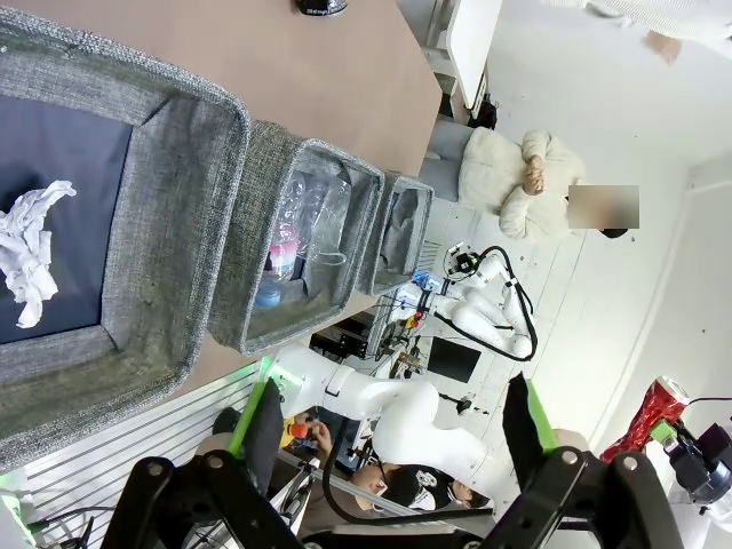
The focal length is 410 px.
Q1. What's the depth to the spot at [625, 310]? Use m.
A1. 3.25 m

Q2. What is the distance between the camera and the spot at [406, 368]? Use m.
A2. 2.75 m

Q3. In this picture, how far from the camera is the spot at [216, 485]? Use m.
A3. 0.09 m

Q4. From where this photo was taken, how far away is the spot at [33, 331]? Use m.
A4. 0.23 m

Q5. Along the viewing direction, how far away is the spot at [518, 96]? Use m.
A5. 3.27 m

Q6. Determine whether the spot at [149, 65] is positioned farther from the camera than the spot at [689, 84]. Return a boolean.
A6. false

